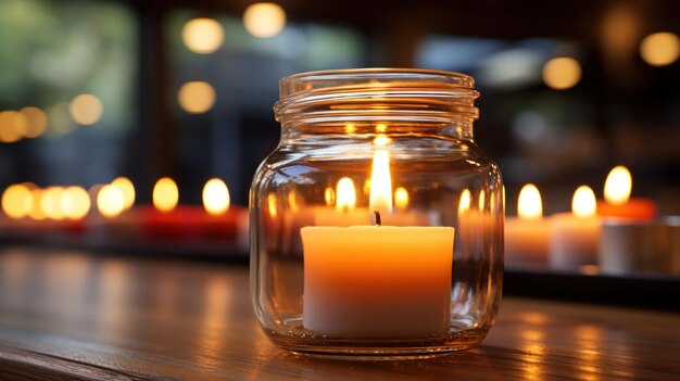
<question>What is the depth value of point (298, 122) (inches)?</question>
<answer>18.0 in</answer>
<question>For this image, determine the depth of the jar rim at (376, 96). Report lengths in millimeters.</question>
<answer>438 mm</answer>
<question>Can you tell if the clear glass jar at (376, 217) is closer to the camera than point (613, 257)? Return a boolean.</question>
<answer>true</answer>
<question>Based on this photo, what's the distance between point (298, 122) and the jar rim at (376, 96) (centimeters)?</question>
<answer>3.4 cm</answer>
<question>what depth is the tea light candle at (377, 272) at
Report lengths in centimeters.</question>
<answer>42.5 cm</answer>
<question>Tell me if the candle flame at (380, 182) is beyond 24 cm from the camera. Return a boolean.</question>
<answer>true</answer>
